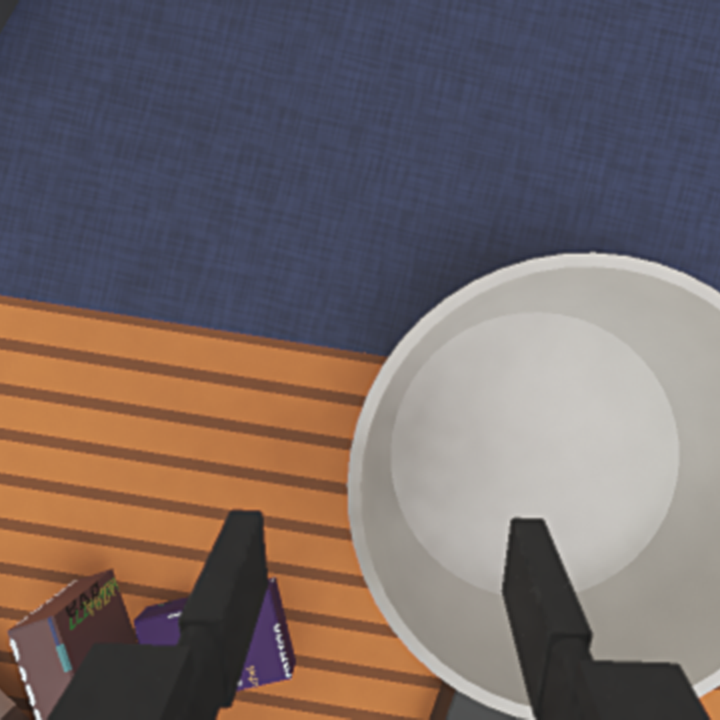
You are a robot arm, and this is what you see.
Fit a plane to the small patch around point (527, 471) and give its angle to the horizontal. ~0°
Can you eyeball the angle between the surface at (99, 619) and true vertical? ~0°
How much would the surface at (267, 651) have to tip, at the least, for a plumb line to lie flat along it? ~90°
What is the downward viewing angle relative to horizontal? ~87°
